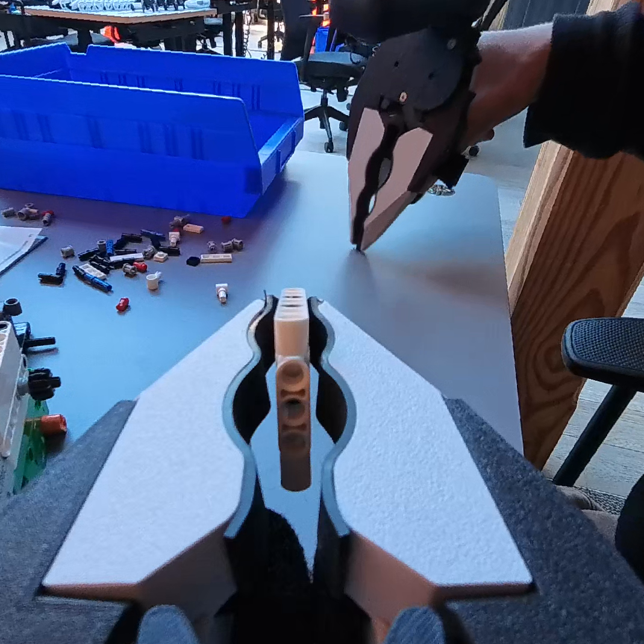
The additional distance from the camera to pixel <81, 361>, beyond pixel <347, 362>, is 16.4cm.
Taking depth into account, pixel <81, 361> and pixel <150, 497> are 22.9cm apart.
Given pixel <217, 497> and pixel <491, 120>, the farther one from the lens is pixel <491, 120>.
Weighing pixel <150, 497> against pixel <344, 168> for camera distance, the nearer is pixel <150, 497>.
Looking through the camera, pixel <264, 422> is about 24.3cm away.
